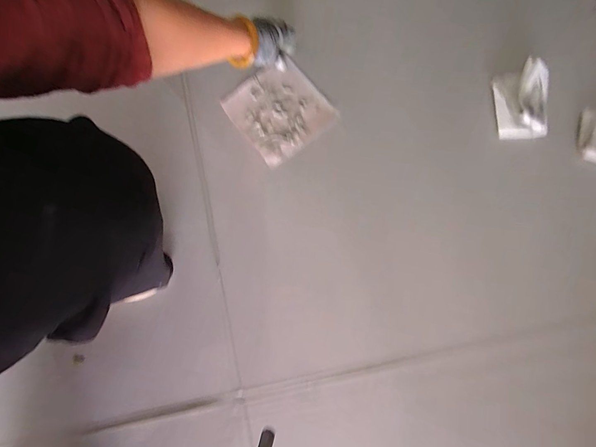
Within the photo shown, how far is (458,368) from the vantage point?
47.0 cm

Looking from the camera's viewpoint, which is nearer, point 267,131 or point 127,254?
point 127,254

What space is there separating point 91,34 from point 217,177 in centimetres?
31.8

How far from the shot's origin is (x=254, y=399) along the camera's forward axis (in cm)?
48.4

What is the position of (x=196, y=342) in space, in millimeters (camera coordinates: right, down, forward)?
(-182, 211, 527)

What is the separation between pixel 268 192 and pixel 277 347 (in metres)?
0.283

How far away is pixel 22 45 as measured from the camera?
0.221m

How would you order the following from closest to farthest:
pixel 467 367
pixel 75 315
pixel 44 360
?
1. pixel 75 315
2. pixel 467 367
3. pixel 44 360

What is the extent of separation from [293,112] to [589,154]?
50.5 centimetres

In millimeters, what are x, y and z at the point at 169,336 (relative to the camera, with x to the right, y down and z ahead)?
(-232, 203, 532)

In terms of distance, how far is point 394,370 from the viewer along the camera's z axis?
481 millimetres

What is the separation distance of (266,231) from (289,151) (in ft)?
0.516

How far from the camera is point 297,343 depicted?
517 millimetres

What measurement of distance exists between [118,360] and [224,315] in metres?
0.202

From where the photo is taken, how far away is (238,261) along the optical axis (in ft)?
1.839

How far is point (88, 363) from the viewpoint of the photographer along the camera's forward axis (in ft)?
1.723

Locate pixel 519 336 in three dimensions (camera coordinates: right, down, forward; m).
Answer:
(0.350, 0.180, 0.469)

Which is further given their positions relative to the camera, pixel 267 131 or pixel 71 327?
pixel 267 131

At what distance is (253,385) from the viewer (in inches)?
19.42

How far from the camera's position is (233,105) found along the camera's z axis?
578 millimetres

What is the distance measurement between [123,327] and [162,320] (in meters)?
0.073

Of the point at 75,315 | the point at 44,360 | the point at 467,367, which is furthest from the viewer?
the point at 44,360

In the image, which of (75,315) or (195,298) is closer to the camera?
(75,315)
